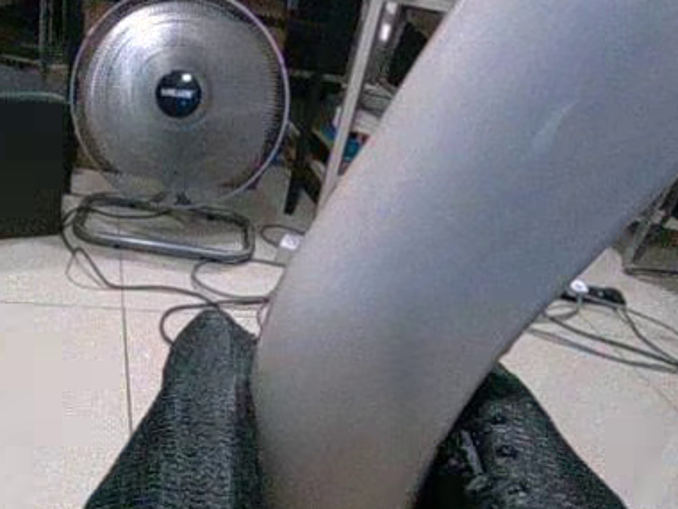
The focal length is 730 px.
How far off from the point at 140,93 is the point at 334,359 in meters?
1.36

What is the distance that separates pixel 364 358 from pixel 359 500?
0.01m

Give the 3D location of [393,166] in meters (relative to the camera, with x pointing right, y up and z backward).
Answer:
(0.005, 0.008, -0.066)

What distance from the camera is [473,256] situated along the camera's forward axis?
0.06 metres

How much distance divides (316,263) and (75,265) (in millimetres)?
1323

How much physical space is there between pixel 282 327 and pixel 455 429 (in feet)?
0.06

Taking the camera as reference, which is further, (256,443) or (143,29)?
(143,29)

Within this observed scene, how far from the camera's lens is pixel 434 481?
0.07 metres

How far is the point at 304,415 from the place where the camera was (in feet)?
0.23

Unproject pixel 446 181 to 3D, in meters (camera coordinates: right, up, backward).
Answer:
(0.009, 0.006, -0.063)

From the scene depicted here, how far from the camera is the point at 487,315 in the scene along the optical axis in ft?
0.21

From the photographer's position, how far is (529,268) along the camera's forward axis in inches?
2.56

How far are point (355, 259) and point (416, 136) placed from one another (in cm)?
1.2

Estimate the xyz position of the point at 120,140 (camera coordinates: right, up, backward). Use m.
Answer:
(-0.416, 0.217, -1.356)

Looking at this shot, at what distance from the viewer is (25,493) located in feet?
2.72

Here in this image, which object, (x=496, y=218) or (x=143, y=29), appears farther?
(x=143, y=29)

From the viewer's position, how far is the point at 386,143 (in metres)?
0.07

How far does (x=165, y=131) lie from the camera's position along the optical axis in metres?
1.36

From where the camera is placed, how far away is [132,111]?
134.2 centimetres

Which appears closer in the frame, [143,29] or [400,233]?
[400,233]
